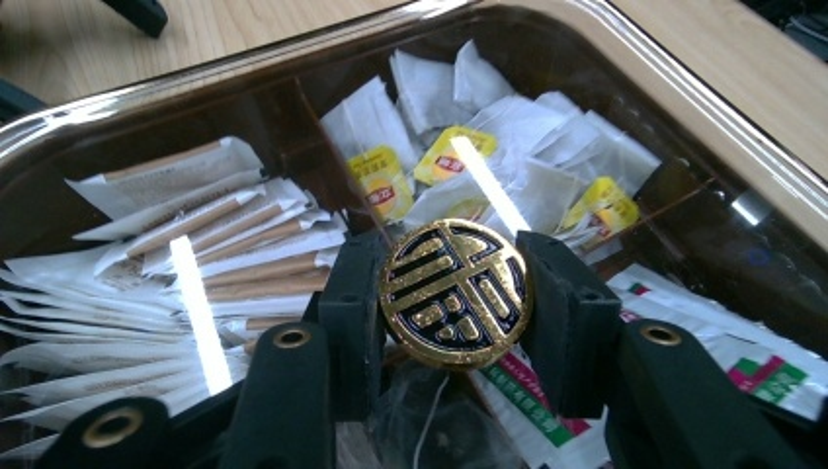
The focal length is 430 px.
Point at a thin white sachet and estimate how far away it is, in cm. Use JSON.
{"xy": [125, 190], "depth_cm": 16.3}
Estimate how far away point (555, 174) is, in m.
0.165
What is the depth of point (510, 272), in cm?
8.8
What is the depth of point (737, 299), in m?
0.176
